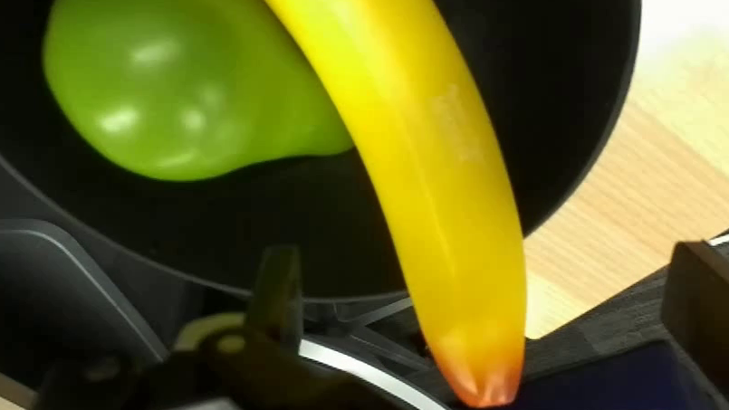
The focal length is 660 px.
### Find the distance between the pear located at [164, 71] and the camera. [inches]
The camera is 6.9 in from the pear located at [164, 71].

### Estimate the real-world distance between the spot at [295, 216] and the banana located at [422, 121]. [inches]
3.4 in or so.

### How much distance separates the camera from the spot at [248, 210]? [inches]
Its depth is about 9.2 in.

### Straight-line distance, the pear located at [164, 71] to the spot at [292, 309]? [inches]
Roughly 3.1 in in a straight line.

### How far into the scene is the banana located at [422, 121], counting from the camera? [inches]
The depth is 6.2 in.

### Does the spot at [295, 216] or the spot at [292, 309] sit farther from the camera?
The spot at [295, 216] sits farther back.

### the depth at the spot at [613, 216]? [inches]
Approximately 10.8 in.

